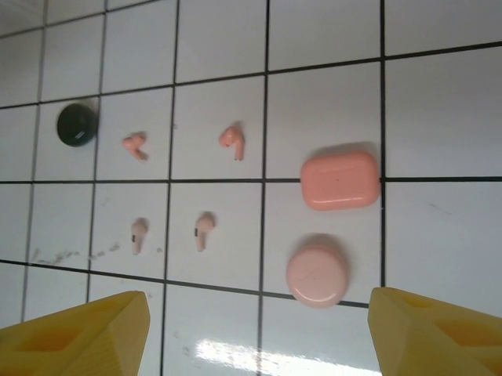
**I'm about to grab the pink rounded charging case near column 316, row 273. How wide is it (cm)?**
Approximately 4.7 cm.

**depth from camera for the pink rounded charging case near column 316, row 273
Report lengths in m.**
The pink rounded charging case near column 316, row 273 sits about 0.240 m away.

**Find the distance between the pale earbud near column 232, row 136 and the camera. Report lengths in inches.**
Its depth is about 11.0 in.

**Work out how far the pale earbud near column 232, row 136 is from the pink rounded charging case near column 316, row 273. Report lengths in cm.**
That's roughly 13.8 cm.

